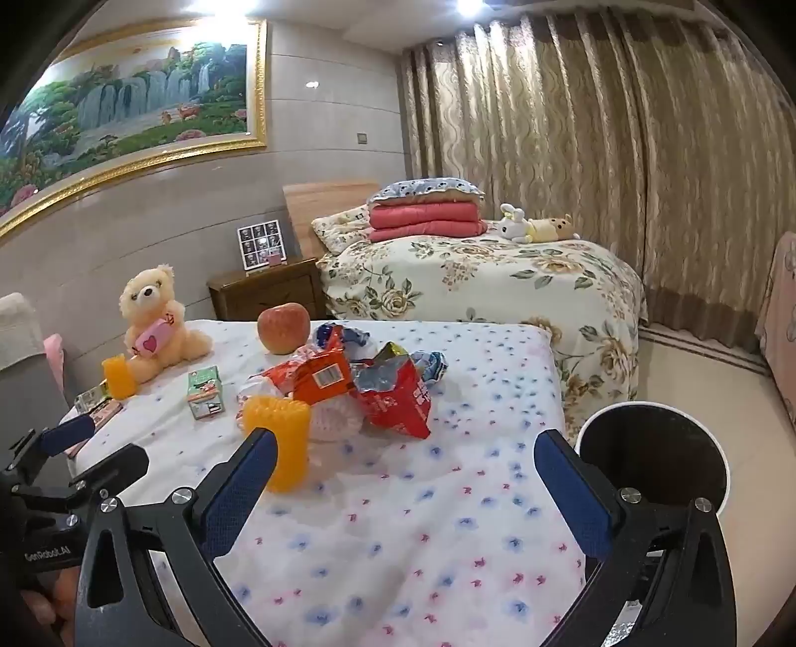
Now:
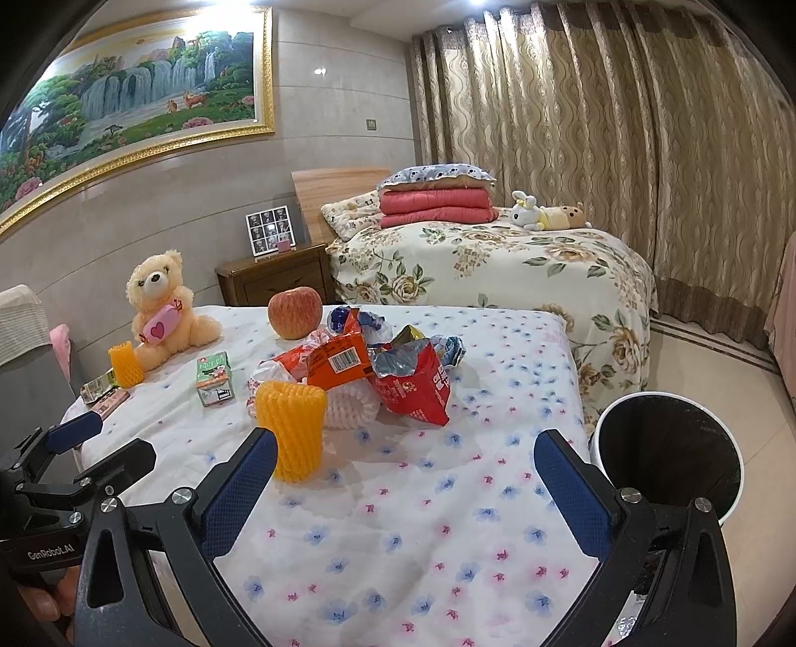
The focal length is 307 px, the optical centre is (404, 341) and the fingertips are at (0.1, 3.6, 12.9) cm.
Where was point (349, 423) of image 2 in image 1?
[334, 436]
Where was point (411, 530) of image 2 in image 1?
[392, 539]
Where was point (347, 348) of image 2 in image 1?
[330, 364]
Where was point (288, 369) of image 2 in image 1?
[276, 384]
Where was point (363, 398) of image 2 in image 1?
[347, 413]
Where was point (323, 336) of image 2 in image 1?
[309, 352]
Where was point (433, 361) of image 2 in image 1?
[412, 377]
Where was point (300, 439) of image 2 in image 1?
[286, 451]
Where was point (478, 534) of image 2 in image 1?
[456, 542]
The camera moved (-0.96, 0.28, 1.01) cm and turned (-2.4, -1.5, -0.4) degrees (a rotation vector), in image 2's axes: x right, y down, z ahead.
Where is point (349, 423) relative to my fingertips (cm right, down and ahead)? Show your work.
Same point in image 1: (334, 436)
Lens distortion: small
Corrected for the turn = (334, 436) rotated by (2.4, 1.5, 0.4) degrees = (343, 421)
Parallax in x = 343 - 349 = -6 px, too small to triangulate
Estimated depth ~ 27.3 cm
Right of the camera ~ -5.1 cm
Down from the camera ~ 7.5 cm
Offset = (right, down, depth) - fingertips = (-5.1, 7.5, 27.3) - (0.1, 3.6, 12.9) = (-5.2, 3.9, 14.4) cm
Would closing now pinch that exact spot? no
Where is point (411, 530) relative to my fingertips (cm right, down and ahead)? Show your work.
Same point in image 1: (392, 539)
Lens distortion: too large to triangulate
Estimated depth ~ 18.0 cm
Right of the camera ~ 0.5 cm
Down from the camera ~ 12.9 cm
Offset = (right, down, depth) - fingertips = (0.5, 12.9, 18.0) - (0.1, 3.6, 12.9) = (0.4, 9.3, 5.1) cm
Would closing now pinch that exact spot? no
